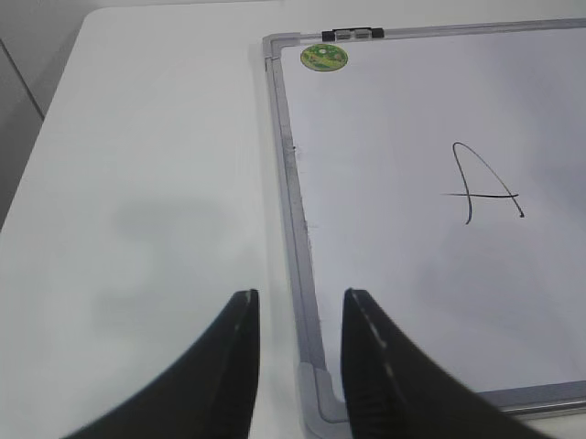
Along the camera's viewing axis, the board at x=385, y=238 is 36.3 cm out.
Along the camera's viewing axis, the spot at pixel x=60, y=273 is 34.5 cm out.
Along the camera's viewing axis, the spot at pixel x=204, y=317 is 32.3 cm out.
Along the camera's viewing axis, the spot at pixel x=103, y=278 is 34.2 cm out.
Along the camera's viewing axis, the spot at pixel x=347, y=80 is 49.3 cm out.
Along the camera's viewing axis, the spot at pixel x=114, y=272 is 34.6 cm out.
